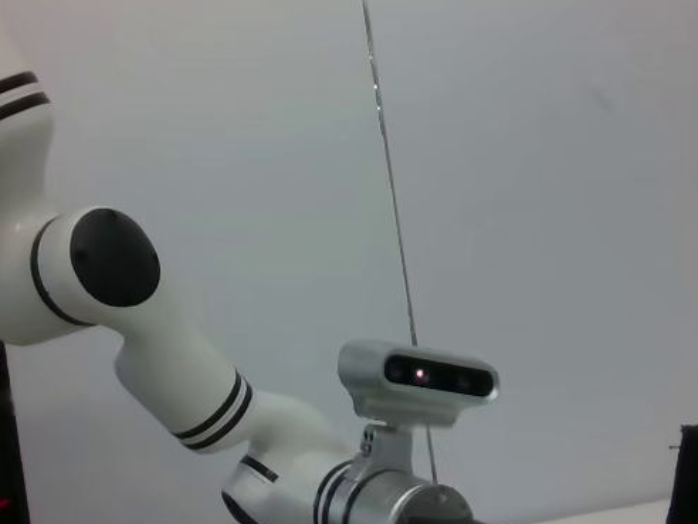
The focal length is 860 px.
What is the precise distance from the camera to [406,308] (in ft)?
2.750

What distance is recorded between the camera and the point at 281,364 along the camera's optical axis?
83.4cm

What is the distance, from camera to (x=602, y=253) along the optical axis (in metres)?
0.844

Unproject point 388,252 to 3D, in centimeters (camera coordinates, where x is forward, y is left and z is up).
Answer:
(83.7, -3.8, 1.0)

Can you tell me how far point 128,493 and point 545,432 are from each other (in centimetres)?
40.9

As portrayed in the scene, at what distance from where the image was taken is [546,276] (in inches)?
33.21

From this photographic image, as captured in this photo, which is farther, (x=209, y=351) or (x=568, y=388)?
(x=568, y=388)

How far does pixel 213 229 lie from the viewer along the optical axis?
82.7 centimetres

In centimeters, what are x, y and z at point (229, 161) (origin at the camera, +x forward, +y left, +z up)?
(82.7, 11.5, 9.7)

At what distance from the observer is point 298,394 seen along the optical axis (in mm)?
835

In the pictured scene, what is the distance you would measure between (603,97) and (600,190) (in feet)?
0.300

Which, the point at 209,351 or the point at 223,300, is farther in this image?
the point at 223,300

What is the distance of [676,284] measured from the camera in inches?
33.28

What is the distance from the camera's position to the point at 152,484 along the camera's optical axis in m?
0.836

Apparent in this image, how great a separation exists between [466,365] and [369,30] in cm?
42.6

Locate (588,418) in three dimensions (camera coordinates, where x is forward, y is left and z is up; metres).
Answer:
(0.847, -0.236, -0.154)

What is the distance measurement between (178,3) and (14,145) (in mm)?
411

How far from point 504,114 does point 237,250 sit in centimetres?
29.2

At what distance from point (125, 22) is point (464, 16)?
32.3 cm

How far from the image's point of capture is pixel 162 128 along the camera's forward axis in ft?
2.698
